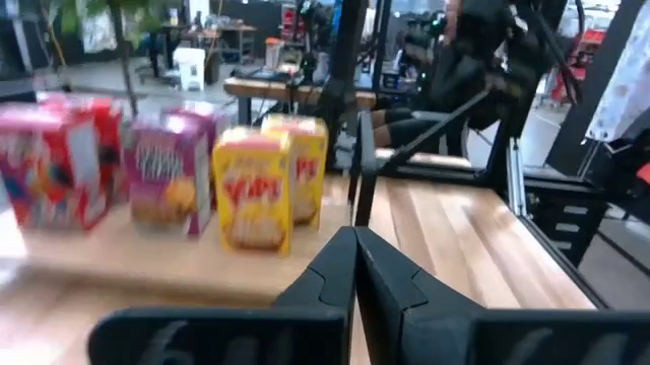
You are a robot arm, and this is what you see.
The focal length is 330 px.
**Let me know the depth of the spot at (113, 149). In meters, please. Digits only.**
0.379

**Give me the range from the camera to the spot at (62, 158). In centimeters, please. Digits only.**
31.9

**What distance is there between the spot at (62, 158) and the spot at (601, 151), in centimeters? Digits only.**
90.8

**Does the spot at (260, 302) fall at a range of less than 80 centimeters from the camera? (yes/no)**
Yes.

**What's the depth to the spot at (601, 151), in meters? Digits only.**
0.679

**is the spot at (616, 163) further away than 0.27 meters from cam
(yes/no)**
Yes.

